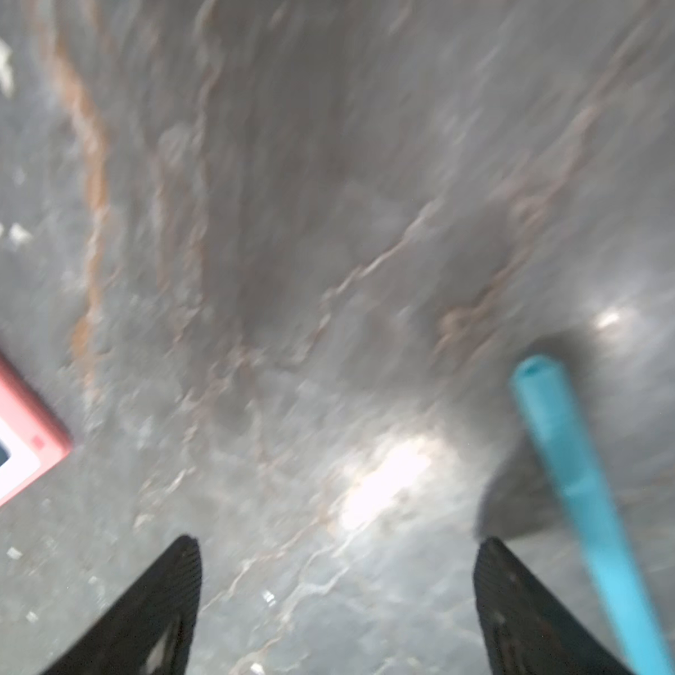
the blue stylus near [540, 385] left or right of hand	Right.
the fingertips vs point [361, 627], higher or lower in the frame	Higher.
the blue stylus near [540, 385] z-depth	7.8 centimeters.
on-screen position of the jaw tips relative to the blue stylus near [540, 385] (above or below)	Below.
